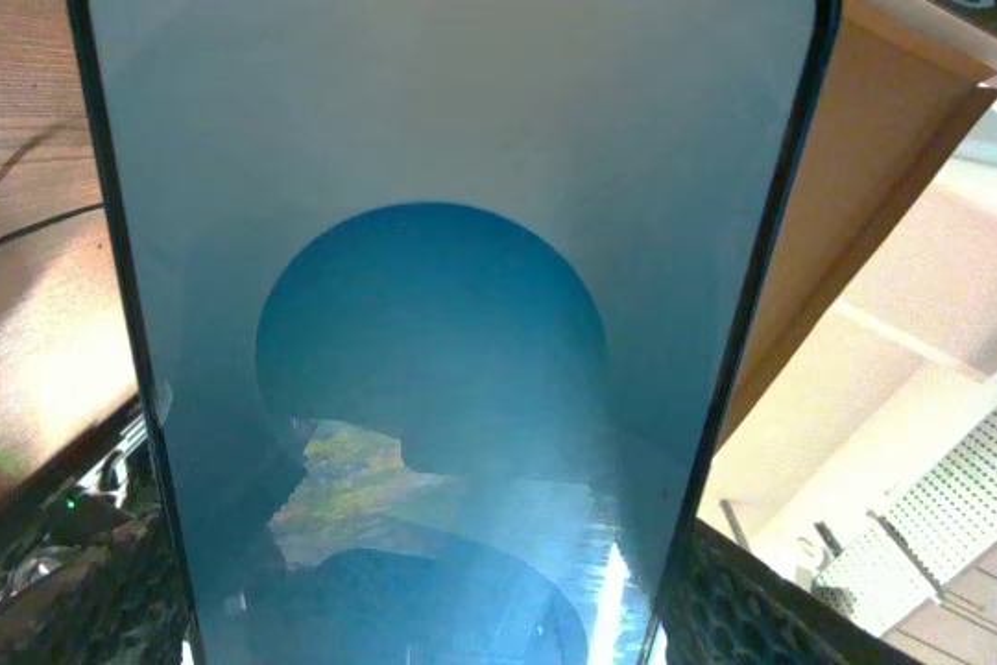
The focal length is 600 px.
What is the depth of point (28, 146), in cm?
33.6
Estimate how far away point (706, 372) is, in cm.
7.9
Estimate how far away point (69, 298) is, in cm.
44.7
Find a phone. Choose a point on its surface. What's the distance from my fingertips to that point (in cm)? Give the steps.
Where the fingertips would meet: at (431, 545), depth ~ 9.5 cm
Phone: at (445, 193), depth ~ 7.1 cm
Forward = object depth - fingertip depth = 7.1 - 9.5 = -2.4 cm
Right of the fingertips ~ 0.2 cm
Down from the fingertips ~ -5.0 cm
Distance = sqrt(forward**2 + right**2 + down**2) = sqrt((-2.4)**2 + 0.2**2 + (-5.0)**2) = 5.5 cm
